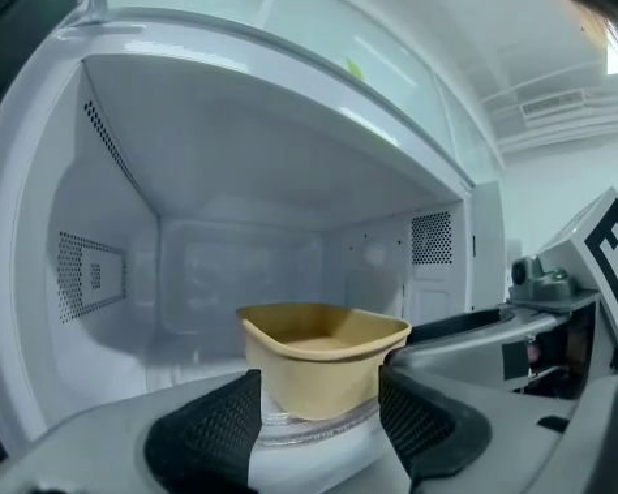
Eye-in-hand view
Does the spot at pixel <393, 390> fall at a range of less than 100 millimeters from the camera? Return a boolean.
=> true
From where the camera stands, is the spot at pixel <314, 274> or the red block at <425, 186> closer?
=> not in the image
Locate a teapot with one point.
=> no teapot in this image
